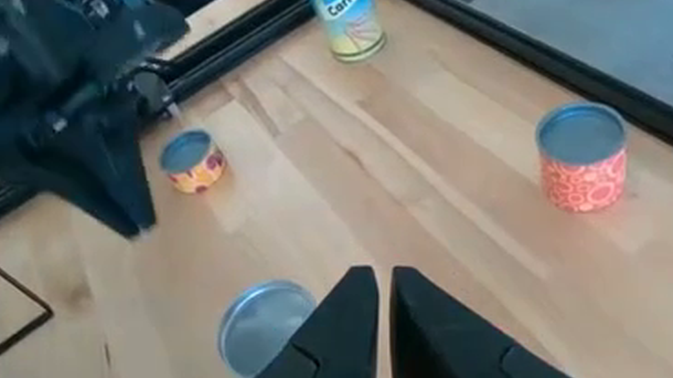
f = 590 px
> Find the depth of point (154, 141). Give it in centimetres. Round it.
71
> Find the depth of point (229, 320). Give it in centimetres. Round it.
38
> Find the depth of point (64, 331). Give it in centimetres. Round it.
55
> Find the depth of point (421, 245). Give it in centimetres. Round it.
49
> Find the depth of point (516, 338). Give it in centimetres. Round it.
41
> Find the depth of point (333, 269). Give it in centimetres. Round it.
50
